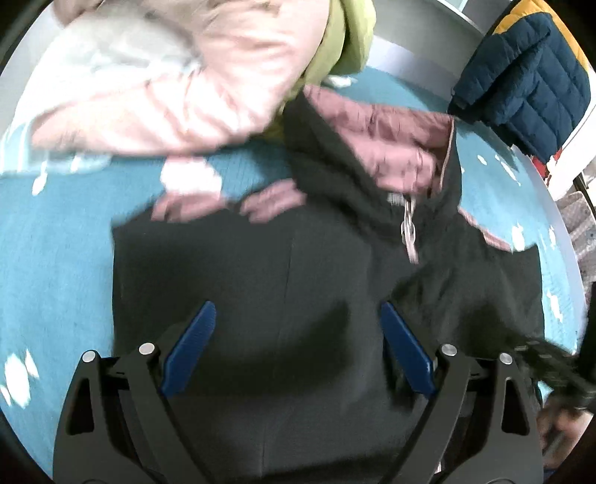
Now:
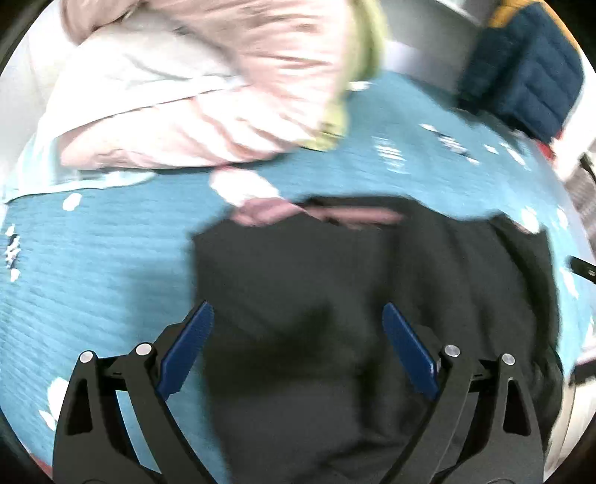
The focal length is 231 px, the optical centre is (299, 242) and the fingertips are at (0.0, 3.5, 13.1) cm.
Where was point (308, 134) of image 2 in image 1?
[253, 122]
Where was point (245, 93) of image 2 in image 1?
[198, 77]
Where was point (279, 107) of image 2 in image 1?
[227, 93]
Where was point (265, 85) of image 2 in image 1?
[217, 69]
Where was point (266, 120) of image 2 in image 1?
[214, 105]
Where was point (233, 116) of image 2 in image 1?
[183, 101]
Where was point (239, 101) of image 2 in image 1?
[191, 85]
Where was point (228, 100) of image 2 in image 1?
[181, 84]
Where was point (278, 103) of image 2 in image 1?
[227, 88]
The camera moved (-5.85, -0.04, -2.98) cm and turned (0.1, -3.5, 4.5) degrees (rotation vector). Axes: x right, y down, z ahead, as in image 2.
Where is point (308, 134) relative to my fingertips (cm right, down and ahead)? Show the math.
In image 1: (253, 122)
Lens distortion: too large to triangulate
Depth ≈ 29.0 cm
Right of the camera ≈ 1.2 cm
Down from the camera ≈ -14.6 cm
From the fingertips = (right, down, depth) − fingertips = (1.2, -14.6, 29.0) − (0.0, 3.5, 13.1) = (1.2, -18.1, 15.9) cm
Between the fingers? no
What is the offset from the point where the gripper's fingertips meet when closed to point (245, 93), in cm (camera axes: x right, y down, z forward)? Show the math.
In image 1: (198, 77)
Lens distortion: too large to triangulate
Depth ≈ 25.2 cm
Right of the camera ≈ -7.1 cm
Down from the camera ≈ -19.6 cm
From the fingertips = (right, down, depth) − fingertips = (-7.1, -19.6, 25.2) − (0.0, 3.5, 13.1) = (-7.1, -23.1, 12.1) cm
Between the fingers? no
